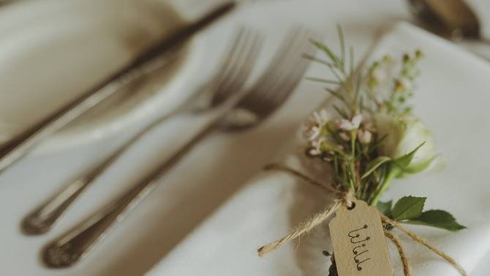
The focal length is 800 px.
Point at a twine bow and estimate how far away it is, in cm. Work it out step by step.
Location: (347, 201)
Endpoints: (264, 169), (467, 274)
Apparent size = √((467 - 264)² + (274 - 169)²) = 229 px
Real size ≈ 9.8 cm
Distance = focal length · real size / apparent size = 800 · 9.8 / 229 = 34.2 cm
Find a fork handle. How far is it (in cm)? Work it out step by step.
Location: (113, 211)
Endpoints: (47, 265), (219, 121)
Apparent size = √((219 - 47)² + (265 - 121)²) = 224 px
Real size ≈ 11.0 cm
Distance = focal length · real size / apparent size = 800 · 11.0 / 224 = 39.3 cm
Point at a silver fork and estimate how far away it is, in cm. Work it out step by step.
Location: (223, 118)
Endpoints: (47, 266), (311, 48)
Apparent size = √((311 - 47)² + (266 - 48)²) = 342 px
Real size ≈ 19.0 cm
Distance = focal length · real size / apparent size = 800 · 19.0 / 342 = 44.4 cm
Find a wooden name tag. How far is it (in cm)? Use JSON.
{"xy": [360, 248], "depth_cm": 33.6}
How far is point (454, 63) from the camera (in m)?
0.421
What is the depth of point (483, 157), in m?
0.384
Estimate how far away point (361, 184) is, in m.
0.364
